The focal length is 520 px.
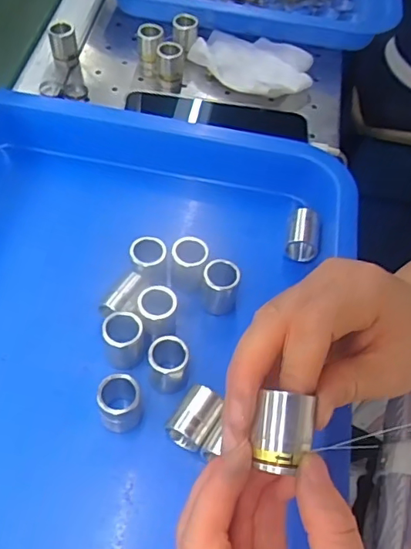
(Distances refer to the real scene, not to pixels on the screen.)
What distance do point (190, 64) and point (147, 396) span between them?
34.3 centimetres

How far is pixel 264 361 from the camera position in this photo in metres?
0.201

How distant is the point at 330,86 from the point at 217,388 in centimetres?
34.2

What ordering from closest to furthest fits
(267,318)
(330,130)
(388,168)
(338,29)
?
(267,318)
(330,130)
(338,29)
(388,168)

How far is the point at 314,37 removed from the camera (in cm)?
54.1

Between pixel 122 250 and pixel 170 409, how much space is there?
0.137m

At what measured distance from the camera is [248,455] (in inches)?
7.50

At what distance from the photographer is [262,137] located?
396 millimetres

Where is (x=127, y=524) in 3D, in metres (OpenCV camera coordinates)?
(-0.041, 0.130, 0.260)

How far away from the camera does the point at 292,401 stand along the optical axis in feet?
0.627

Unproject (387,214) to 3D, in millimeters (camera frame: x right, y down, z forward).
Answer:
(529, -172, 1546)

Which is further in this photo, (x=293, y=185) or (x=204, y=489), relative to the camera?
(x=293, y=185)

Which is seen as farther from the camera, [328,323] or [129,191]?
[129,191]

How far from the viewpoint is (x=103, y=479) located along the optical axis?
275 millimetres

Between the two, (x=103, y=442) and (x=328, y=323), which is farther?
(x=103, y=442)

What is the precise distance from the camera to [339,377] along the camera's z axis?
210 mm

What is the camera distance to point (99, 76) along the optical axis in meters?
0.508

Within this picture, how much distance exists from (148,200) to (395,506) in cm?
26.8

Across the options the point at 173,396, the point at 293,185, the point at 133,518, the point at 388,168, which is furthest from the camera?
the point at 388,168

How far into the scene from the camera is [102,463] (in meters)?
0.280

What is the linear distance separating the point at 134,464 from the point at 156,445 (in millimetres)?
16

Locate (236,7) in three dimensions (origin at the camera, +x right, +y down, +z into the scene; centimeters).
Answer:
(2.9, -24.9, 51.6)

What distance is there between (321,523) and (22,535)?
0.535 ft
